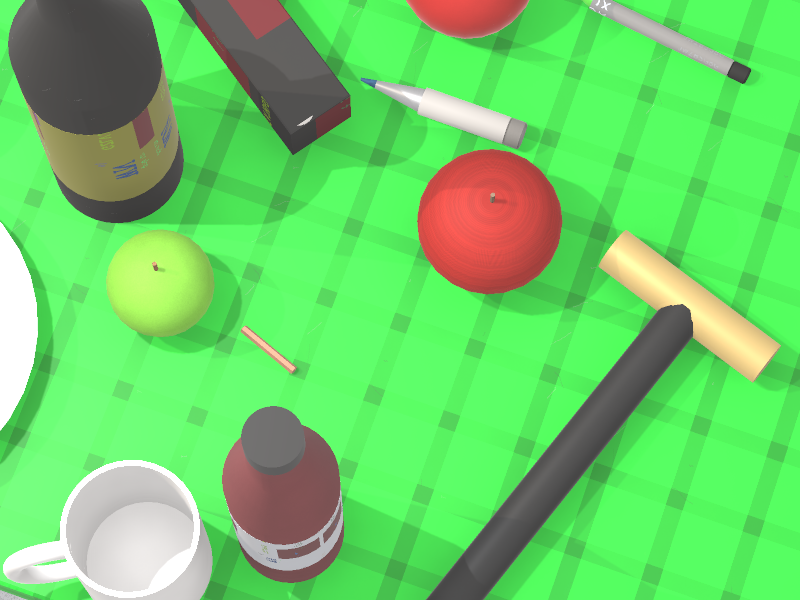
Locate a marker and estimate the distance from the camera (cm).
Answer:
(456, 112), 147.1 cm

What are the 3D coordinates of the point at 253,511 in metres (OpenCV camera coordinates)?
(-0.073, 0.106, 1.265)

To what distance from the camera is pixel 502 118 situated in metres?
1.47

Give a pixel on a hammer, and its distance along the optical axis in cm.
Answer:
(609, 405), 141.3 cm

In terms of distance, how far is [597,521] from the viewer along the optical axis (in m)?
1.42

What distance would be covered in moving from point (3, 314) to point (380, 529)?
9.74 inches

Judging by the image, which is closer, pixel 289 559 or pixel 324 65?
pixel 289 559

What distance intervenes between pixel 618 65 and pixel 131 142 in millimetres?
314

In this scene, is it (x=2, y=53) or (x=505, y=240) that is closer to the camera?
(x=505, y=240)

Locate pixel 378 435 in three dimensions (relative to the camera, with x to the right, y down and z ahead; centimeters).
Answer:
(-1.2, 7.7, 143.4)

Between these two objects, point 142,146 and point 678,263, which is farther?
point 678,263

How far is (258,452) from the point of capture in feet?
3.92

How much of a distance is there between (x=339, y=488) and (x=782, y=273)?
1.062 feet

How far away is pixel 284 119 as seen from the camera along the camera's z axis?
1.45 metres

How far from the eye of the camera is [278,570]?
1375mm

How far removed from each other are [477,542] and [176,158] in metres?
0.28

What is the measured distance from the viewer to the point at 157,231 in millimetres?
1421

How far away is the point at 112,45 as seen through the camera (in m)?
1.27

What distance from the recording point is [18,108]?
58.59 inches
